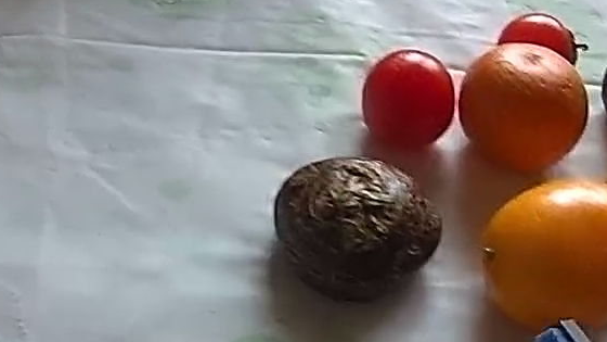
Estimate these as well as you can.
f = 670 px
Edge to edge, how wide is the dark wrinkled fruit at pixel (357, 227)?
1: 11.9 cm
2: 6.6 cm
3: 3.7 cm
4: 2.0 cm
3
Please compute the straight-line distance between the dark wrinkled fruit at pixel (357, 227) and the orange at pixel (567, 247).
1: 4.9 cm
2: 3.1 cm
1
